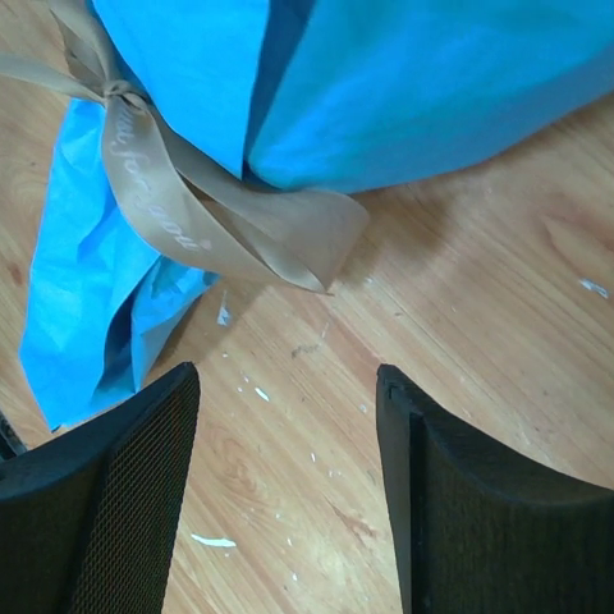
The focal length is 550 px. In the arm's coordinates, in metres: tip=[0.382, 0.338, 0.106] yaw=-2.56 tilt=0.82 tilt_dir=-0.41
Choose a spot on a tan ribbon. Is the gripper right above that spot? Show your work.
Tan ribbon: pixel (275, 237)
Spot straight below the gripper: (400, 316)
Error right in the image: about -0.015 m
Error up in the image: about 0.035 m
Image right, in the arm's axes = (cos(yaw), sin(yaw)) = (cos(-2.56), sin(-2.56)) = (-0.836, -0.549)
Image up, in the arm's axes = (-sin(yaw), cos(yaw)) = (0.549, -0.836)
Move = error right * image right + error up * image up = -0.015 * (-0.836, -0.549) + 0.035 * (0.549, -0.836) = (0.032, -0.021) m
New position = tip + move = (0.382, 0.338) + (0.032, -0.021) = (0.414, 0.317) m
Length of the move = sqrt(0.032^2 + (-0.021)^2) = 0.038 m
Lined up (within 0.02 m)? 0.038 >= 0.02, so no
